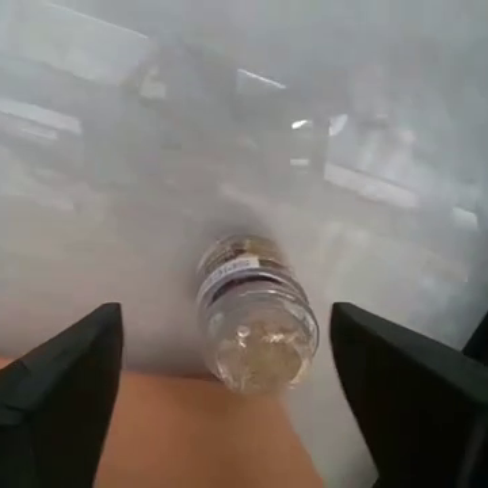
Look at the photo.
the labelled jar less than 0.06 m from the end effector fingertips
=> yep
